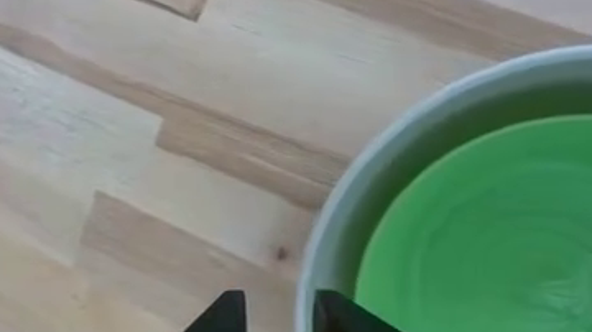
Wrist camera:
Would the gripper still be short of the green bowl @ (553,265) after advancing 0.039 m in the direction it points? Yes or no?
Yes.
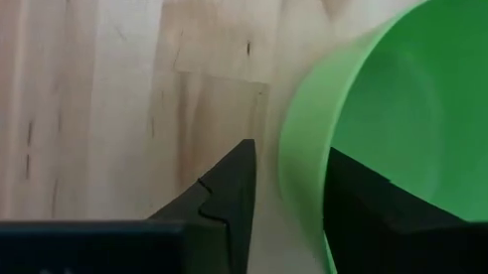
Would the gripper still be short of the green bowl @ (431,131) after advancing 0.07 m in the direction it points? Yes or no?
No.
